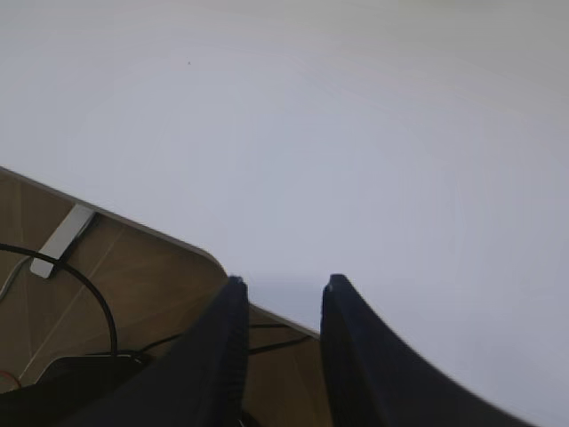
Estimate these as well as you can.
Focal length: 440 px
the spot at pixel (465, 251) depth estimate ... 0.339 m.
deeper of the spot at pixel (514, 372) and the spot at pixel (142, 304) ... The spot at pixel (142, 304).
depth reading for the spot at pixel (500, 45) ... 0.452 m.
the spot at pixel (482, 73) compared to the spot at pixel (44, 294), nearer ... The spot at pixel (482, 73).
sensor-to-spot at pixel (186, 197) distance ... 0.380 m.
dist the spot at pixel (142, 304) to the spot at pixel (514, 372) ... 0.981 m.
